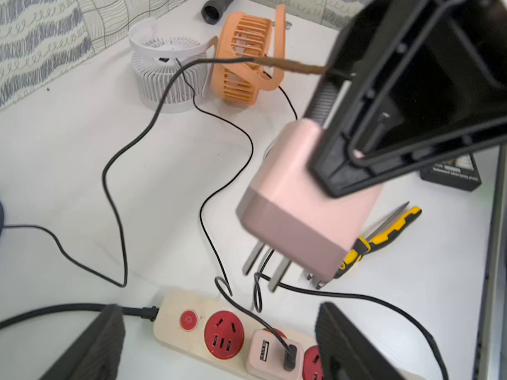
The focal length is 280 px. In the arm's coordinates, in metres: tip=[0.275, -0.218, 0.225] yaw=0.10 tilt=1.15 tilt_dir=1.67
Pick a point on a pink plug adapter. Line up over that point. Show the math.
Pink plug adapter: pixel (268, 352)
Where the gripper would land: (223, 371)
Offset right in the image ≈ 0.040 m
Offset up in the image ≈ 0.012 m
Image right, in the arm's axes = (cos(yaw), sin(yaw)) = (cos(0.10), sin(0.10)) = (0.995, 0.100)
Image up, in the arm's axes = (-sin(yaw), cos(yaw)) = (-0.100, 0.995)
Move = offset right · image right + offset up · image up = 0.040 · (0.995, 0.100) + 0.012 · (-0.100, 0.995) = (0.039, 0.016) m
Goal = tip + move = (0.275, -0.218) + (0.039, 0.016) = (0.314, -0.202) m
Length of the move = √(0.039² + 0.016²) = 0.042 m
Already lined up (within 0.02 m)? 0.042 ≥ 0.02, so no
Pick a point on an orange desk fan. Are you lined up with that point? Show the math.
Orange desk fan: pixel (238, 79)
Where the gripper would land: (223, 371)
Offset right in the image ≈ 0.026 m
Offset up in the image ≈ 0.333 m
Image right, in the arm's axes = (cos(yaw), sin(yaw)) = (cos(0.10), sin(0.10)) = (0.995, 0.100)
Image up, in the arm's axes = (-sin(yaw), cos(yaw)) = (-0.100, 0.995)
Move = offset right · image right + offset up · image up = 0.026 · (0.995, 0.100) + 0.333 · (-0.100, 0.995) = (-0.007, 0.334) m
Goal = tip + move = (0.275, -0.218) + (-0.007, 0.334) = (0.268, 0.116) m
Length of the move = √((-0.007)² + 0.334²) = 0.334 m
Lined up (within 0.02 m)? 0.334 ≥ 0.02, so no
